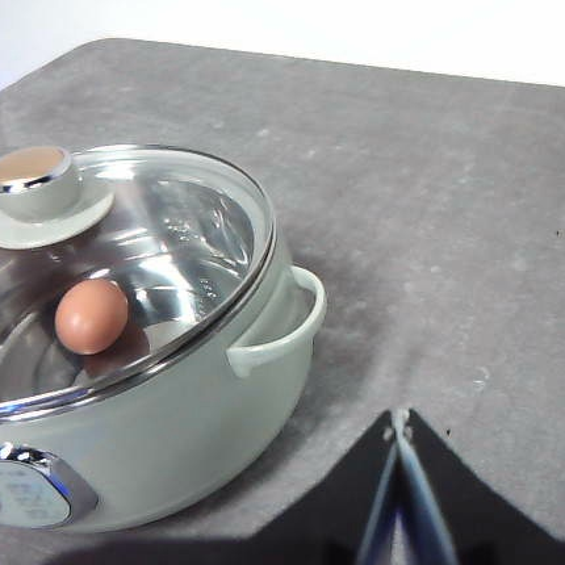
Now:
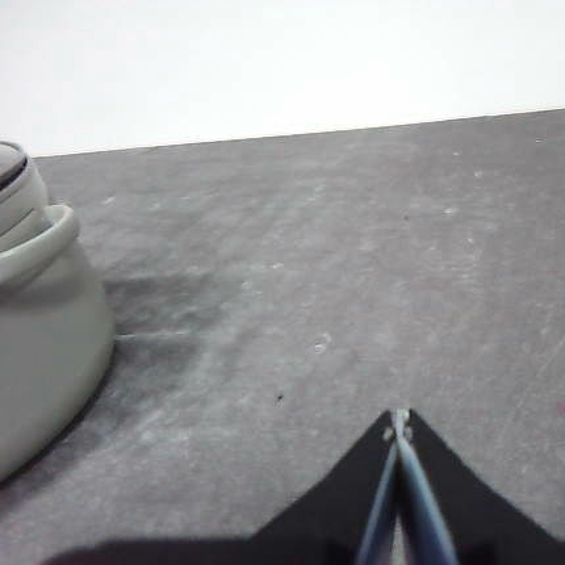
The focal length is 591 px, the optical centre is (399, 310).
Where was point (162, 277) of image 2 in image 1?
[329, 258]
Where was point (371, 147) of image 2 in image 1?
[521, 115]
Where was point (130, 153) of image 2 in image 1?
[272, 62]
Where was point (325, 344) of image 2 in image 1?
[483, 381]
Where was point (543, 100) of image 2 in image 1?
out of view
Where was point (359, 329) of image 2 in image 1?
[515, 370]
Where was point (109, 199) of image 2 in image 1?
[263, 131]
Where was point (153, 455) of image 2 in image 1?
hidden
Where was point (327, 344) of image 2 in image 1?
[486, 382]
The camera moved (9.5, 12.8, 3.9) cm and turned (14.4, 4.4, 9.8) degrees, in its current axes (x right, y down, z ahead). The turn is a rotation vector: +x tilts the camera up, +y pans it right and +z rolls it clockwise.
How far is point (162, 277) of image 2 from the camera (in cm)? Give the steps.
In image 1: (329, 258)
Lens distortion: small
Without the rotation = (329, 258) rotated by (-14.4, -4.4, -9.8) degrees = (286, 424)
Parallax in y = 424 - 277 = 147 px
Pixels from centre = 424 - 310 = 114 px
Depth = (focal length * move down - pixels from centre * move ahead) / parallax = (591 * 12.8 - 114 * 3.9) / 147 = (7564.8 - 444.6) / 147 = 7120.2 / 147 = 48.4 cm
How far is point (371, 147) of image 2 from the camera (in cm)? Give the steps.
In image 1: (521, 115)
Lens distortion: small
Without the rotation = (521, 115) rotated by (-14.4, -4.4, -9.8) degrees = (449, 258)
Parallax in y = 258 - 147 = 111 px
Pixels from centre = 258 - 310 = -52 px
Depth = (focal length * move down - pixels from centre * move ahead) / parallax = (591 * 12.8 - (-52) * 3.9) / 111 = (7564.8 - (-202.8)) / 111 = 7767.6 / 111 = 70.0 cm
